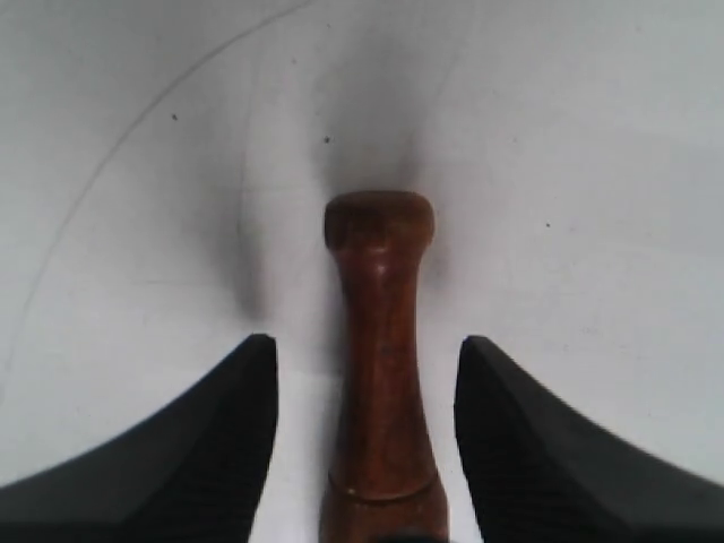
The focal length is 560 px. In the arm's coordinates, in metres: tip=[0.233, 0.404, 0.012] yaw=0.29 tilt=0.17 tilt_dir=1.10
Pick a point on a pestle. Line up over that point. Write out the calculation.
Pestle: pixel (382, 372)
Spot straight below the gripper: (368, 406)
Error right in the image ~ 0.003 m
Error up in the image ~ 0.009 m
Image right, in the arm's axes = (cos(yaw), sin(yaw)) = (cos(0.29), sin(0.29)) = (0.958, 0.286)
Image up, in the arm's axes = (-sin(yaw), cos(yaw)) = (-0.286, 0.958)
Move = error right * image right + error up * image up = 0.003 * (0.958, 0.286) + 0.009 * (-0.286, 0.958) = (0.000, 0.009) m
New position = tip + move = (0.233, 0.404) + (0.000, 0.009) = (0.233, 0.413) m
Distance to move = sqrt(0.000**2 + 0.009**2) = 0.009 m
Lined up to begin with (within 0.02 m)? 0.009 < 0.02, so yes
